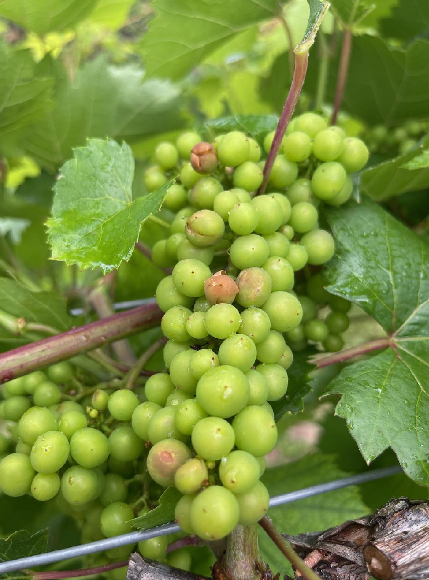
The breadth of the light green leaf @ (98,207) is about 0.036 metres.
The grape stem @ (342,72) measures 0.003 metres across.
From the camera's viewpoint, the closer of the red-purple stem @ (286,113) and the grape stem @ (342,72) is the red-purple stem.
